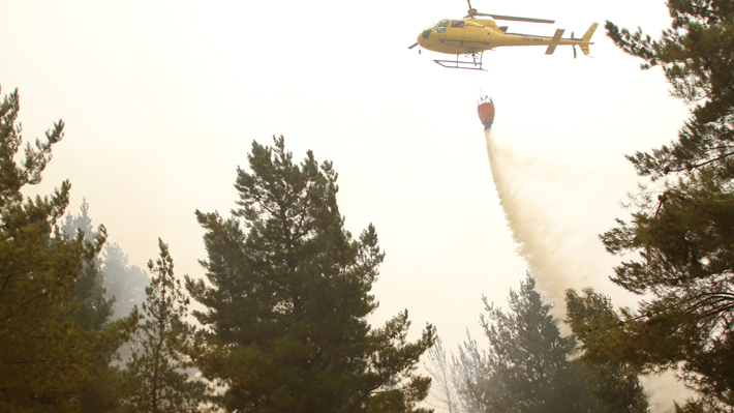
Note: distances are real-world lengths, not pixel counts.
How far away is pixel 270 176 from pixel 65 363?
326 inches

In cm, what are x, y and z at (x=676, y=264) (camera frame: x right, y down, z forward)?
(601, 112, 726)

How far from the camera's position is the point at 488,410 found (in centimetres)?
2244

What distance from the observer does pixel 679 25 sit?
32.6 ft

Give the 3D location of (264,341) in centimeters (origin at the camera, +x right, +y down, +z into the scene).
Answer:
(-305, 398, 1109)

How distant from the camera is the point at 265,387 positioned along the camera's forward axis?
29.5ft

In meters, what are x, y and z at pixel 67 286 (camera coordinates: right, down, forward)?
(-4.78, 1.27, 5.97)

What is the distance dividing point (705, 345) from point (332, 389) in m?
7.89

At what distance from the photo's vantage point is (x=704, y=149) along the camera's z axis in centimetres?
860

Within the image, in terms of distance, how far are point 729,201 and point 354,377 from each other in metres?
9.68

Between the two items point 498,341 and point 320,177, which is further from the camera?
point 498,341

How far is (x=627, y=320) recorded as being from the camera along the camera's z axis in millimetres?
7297

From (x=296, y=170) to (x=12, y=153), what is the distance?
7354 millimetres

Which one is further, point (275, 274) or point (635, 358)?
point (275, 274)

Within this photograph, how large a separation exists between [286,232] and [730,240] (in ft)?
36.5

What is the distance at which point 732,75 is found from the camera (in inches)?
304

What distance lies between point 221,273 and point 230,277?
1.64ft

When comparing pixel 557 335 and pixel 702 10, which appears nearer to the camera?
pixel 702 10

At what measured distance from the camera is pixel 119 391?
10.0 meters

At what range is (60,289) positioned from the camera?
5.88 metres

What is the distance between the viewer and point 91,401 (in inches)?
410

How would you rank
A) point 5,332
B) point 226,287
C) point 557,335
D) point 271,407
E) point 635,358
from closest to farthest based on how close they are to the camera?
point 5,332, point 635,358, point 271,407, point 226,287, point 557,335

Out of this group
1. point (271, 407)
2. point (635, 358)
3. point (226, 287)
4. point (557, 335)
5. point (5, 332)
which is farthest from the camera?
point (557, 335)
